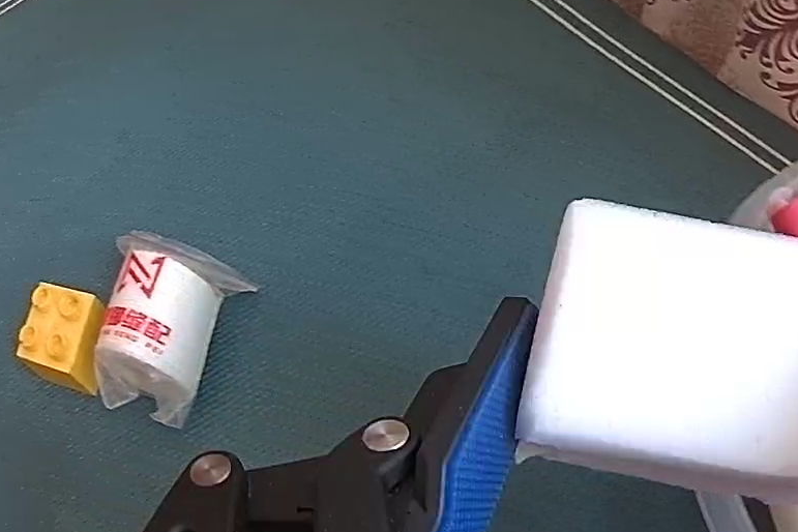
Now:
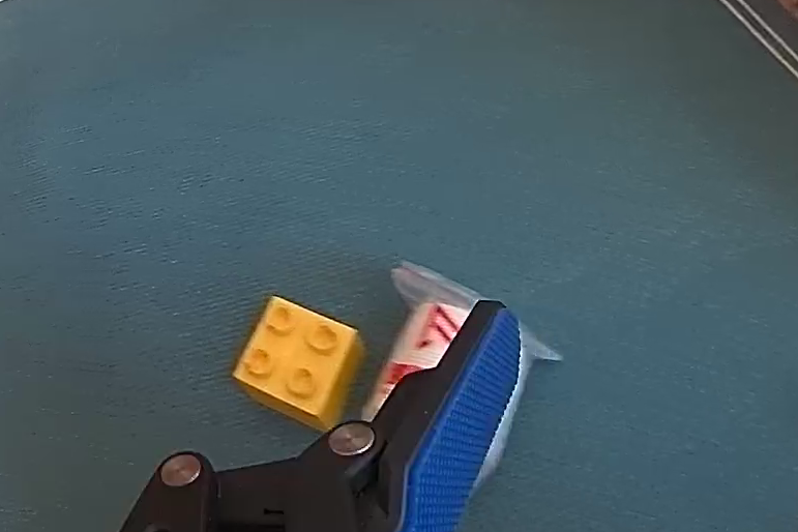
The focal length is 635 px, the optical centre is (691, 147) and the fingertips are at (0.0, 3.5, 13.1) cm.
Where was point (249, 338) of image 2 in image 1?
[23, 320]
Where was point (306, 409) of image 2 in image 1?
[61, 369]
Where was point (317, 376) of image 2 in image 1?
[67, 339]
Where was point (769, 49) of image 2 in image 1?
out of view
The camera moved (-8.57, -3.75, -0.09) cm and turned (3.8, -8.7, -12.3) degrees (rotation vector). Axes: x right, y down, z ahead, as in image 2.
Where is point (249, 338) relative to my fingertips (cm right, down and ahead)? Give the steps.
Match in image 1: (23, 320)
Lens distortion: too large to triangulate
Estimated depth ~ 16.6 cm
Right of the camera ~ -14.7 cm
Down from the camera ~ 6.3 cm
From the fingertips = (right, down, depth) - fingertips = (-14.7, 6.3, 16.6) - (0.0, 3.5, 13.1) = (-14.7, 2.8, 3.5) cm
If I closed now, would that point be between the fingertips? no
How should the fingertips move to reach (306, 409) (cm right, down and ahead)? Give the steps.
Match in image 1: (61, 369)
Lens distortion: too large to triangulate
Estimated depth ~ 14.5 cm
Right of the camera ~ -10.9 cm
Down from the camera ~ 7.4 cm
From the fingertips = (right, down, depth) - fingertips = (-10.9, 7.4, 14.5) - (0.0, 3.5, 13.1) = (-10.9, 3.9, 1.4) cm
If I closed now, would that point be between the fingertips? no
